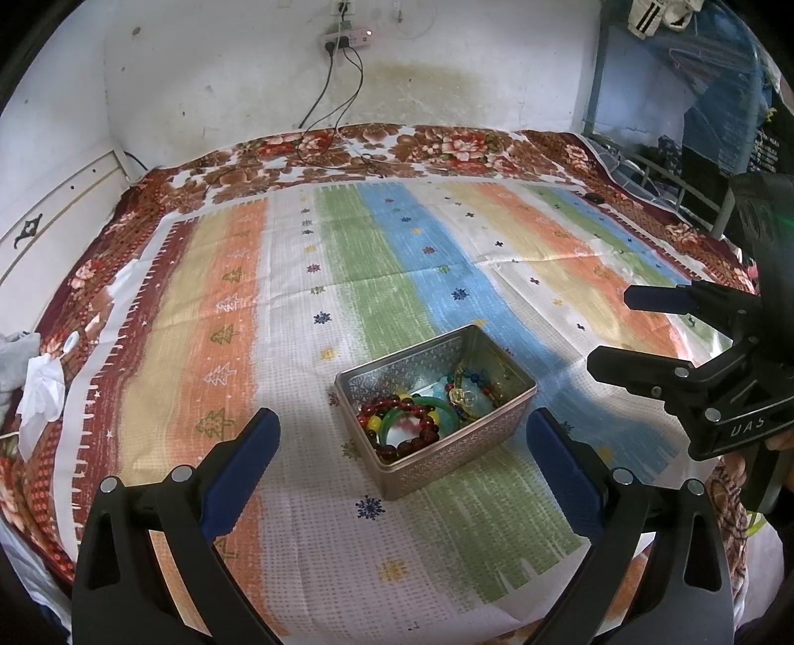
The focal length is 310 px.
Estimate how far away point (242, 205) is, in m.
0.636
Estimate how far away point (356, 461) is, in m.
0.248
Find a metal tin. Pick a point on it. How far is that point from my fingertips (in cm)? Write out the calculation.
Where the fingertips would meet: pixel (401, 407), depth ≈ 13.1 cm
Metal tin: pixel (406, 370), depth ≈ 28.0 cm
Ahead = object depth - fingertip depth = 28.0 - 13.1 = 14.9 cm
Right of the fingertips ≈ 0.4 cm
Down from the fingertips ≈ 0.5 cm
Total distance = √(ahead² + right² + down²) = √(14.9² + 0.4² + 0.5²) = 14.9 cm
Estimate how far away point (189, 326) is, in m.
0.354
